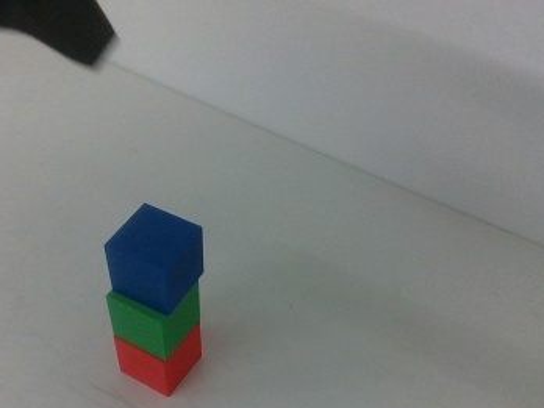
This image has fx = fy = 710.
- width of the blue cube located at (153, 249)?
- approximately 7.0 centimetres
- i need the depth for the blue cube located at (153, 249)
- approximately 47.6 centimetres
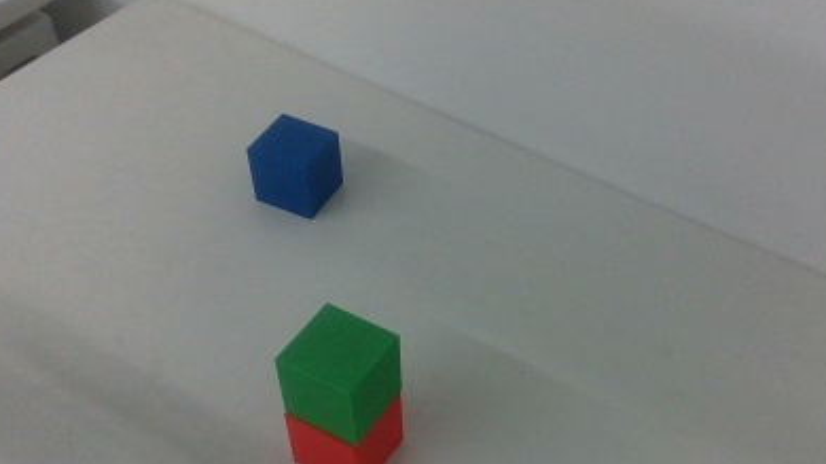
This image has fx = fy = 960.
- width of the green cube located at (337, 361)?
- approximately 7.1 centimetres
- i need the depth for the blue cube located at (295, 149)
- approximately 71.0 centimetres
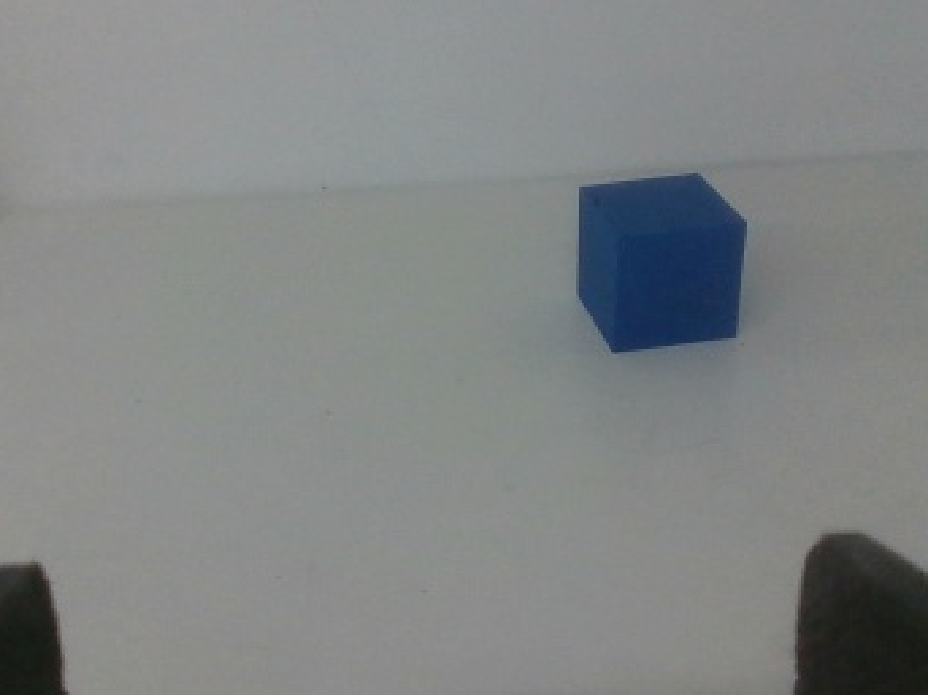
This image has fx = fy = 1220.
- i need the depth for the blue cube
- approximately 46.1 centimetres
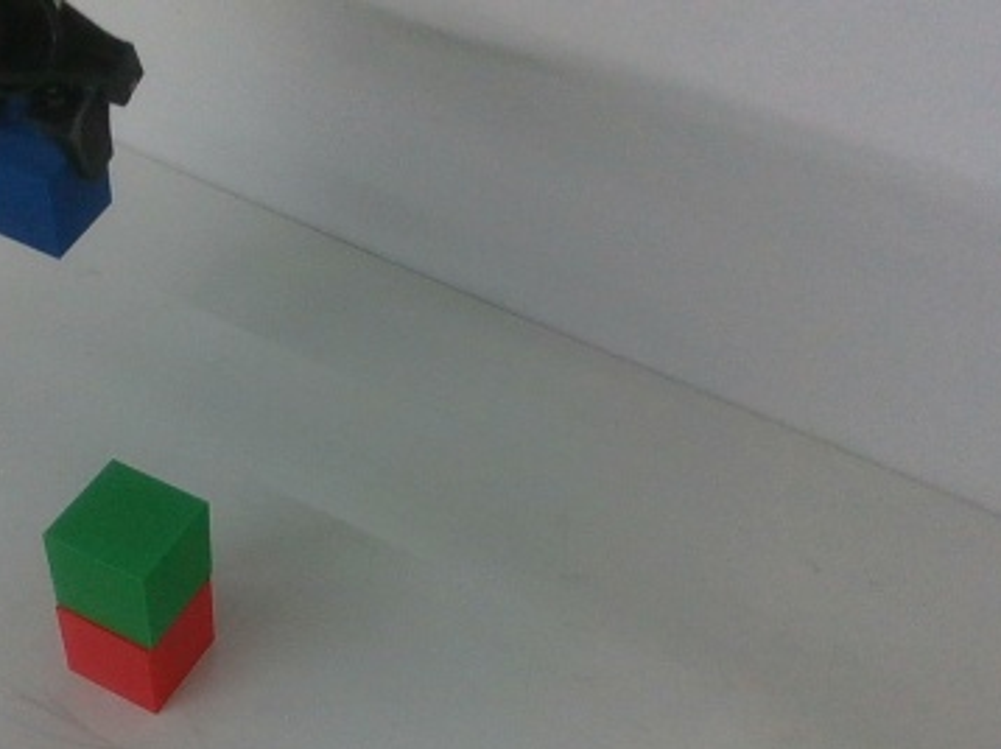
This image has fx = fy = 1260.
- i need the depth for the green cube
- approximately 51.8 centimetres
